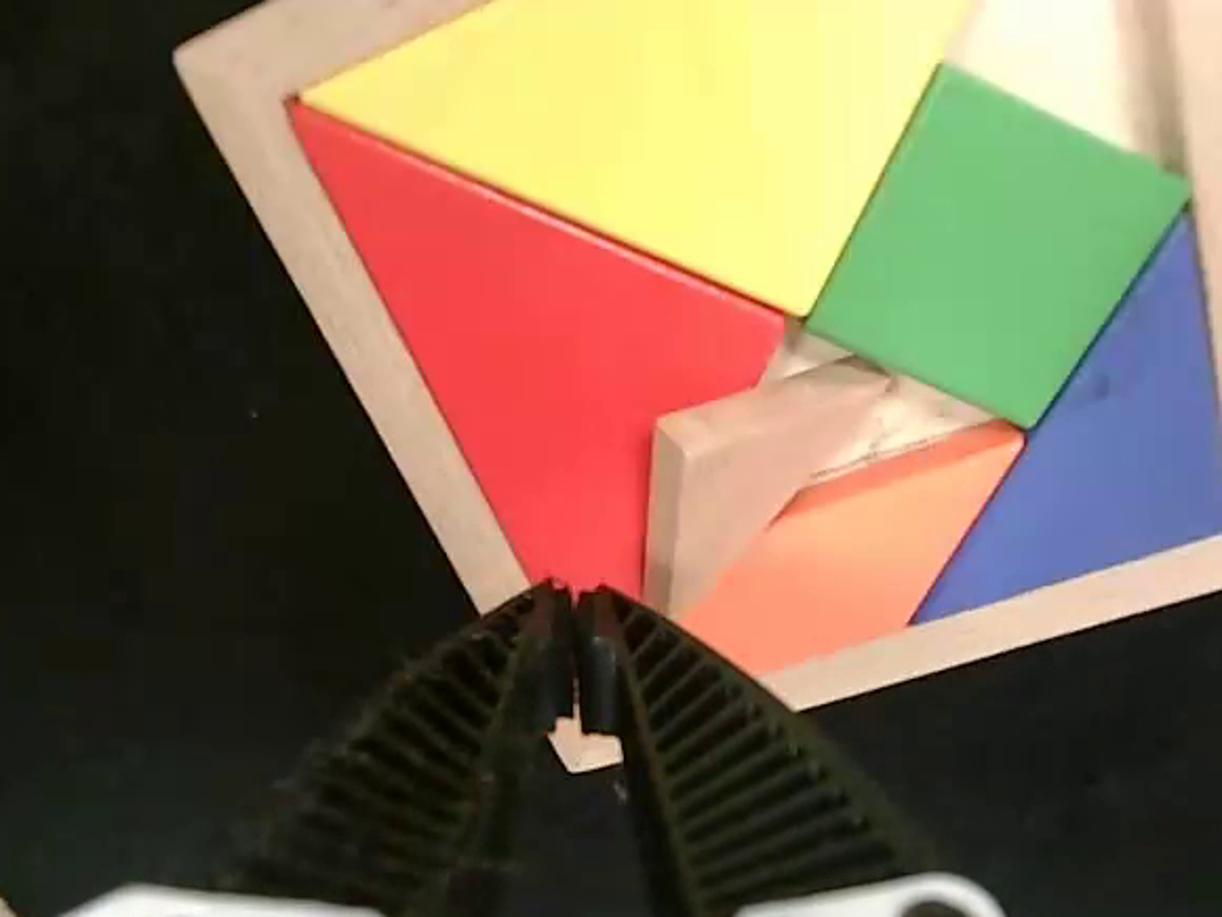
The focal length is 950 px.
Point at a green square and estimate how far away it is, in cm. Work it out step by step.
Location: (995, 237)
Endpoints: (875, 189), (1113, 313)
Apparent size = sqrt((1113 - 875)^2 + (313 - 189)^2) = 268 px
True size ≈ 3.6 cm
Depth = focal length * true size / apparent size = 950 * 3.6 / 268 = 12.8 cm
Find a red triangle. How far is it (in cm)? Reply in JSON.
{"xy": [534, 365], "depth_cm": 13.0}
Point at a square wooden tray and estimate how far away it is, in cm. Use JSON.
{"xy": [411, 443], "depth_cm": 13.7}
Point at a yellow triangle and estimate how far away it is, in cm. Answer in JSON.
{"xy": [671, 121], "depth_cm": 11.7}
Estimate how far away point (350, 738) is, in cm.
9.6
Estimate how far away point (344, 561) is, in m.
0.152
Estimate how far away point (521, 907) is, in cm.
18.2
